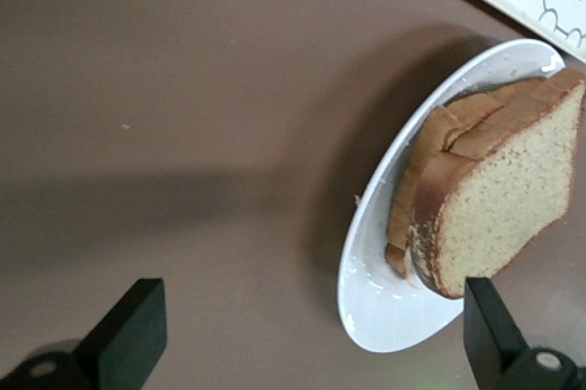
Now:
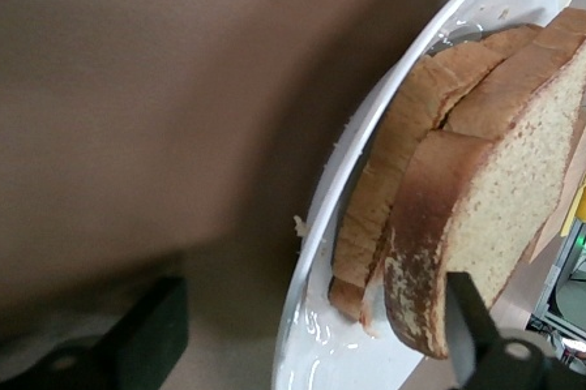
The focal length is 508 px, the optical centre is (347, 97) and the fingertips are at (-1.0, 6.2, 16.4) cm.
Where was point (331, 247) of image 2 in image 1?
[385, 222]
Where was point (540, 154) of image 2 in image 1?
[533, 172]
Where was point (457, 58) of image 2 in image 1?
[465, 106]
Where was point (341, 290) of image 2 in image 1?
[392, 252]
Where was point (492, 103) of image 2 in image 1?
[481, 137]
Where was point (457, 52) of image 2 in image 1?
[466, 102]
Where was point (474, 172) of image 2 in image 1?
[460, 178]
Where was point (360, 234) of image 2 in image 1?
[402, 213]
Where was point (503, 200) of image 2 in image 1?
[494, 199]
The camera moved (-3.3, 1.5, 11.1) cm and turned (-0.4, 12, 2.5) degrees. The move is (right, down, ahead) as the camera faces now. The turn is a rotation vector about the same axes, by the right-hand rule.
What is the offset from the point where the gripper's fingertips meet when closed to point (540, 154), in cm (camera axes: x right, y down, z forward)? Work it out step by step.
Match in image 1: (533, 172)
Lens distortion: small
Without the rotation = (533, 172) rotated by (0.4, -12, -2.5) degrees = (422, 159)
Shift in x = 422 - 540 = -118 px
Pixels from centre = 422 - 347 = 75 px
Depth = (focal length * move right - pixels from centre * move ahead) / shift = (508 * (-3.3) - 75 * 11.1) / (-118) = (-1676.4 - 832.5) / (-118) = -2508.9 / (-118) = 21.3 cm
Right of the camera = (x - centre x) * depth / focal length = (540 - 347) * 21.3 / 508 = 8.1 cm
Down from the camera = (y - centre y) * depth / focal length = (154 - 97) * 21.3 / 508 = 2.4 cm
Offset = (right, down, depth) - fingertips = (8.1, 2.4, 21.3) - (-1.0, 6.2, 16.4) = (9.1, -3.8, 4.9) cm
Would the fingertips close on that exact spot? no
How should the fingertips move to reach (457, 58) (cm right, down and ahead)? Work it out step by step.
Match in image 1: (465, 106)
Lens distortion: small
Without the rotation = (465, 106) rotated by (0.4, -12, -2.5) degrees = (357, 100)
Shift in x = 357 - 457 = -100 px
Pixels from centre = 357 - 347 = 10 px
Depth = (focal length * move right - pixels from centre * move ahead) / shift = (508 * (-3.3) - 10 * 11.1) / (-100) = (-1676.4 - 111) / (-100) = -1787.4 / (-100) = 17.9 cm
Right of the camera = (x - centre x) * depth / focal length = (457 - 347) * 17.9 / 508 = 3.9 cm
Down from the camera = (y - centre y) * depth / focal length = (58 - 97) * 17.9 / 508 = -1.4 cm
Offset = (right, down, depth) - fingertips = (3.9, -1.4, 17.9) - (-1.0, 6.2, 16.4) = (4.9, -7.6, 1.5) cm
Would the fingertips close on that exact spot? no
